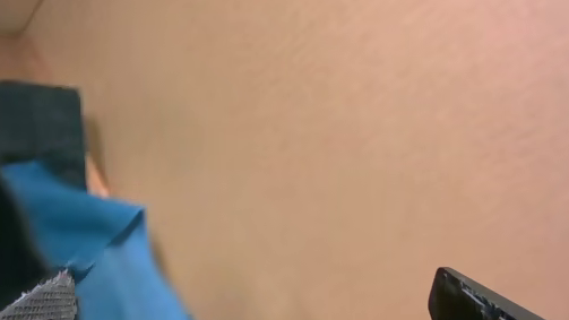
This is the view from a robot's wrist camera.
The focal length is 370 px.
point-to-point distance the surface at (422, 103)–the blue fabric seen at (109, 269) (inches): 8.0
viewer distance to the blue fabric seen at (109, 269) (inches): 8.5
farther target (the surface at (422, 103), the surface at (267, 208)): surface at (267, 208)
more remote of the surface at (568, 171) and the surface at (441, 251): surface at (441, 251)
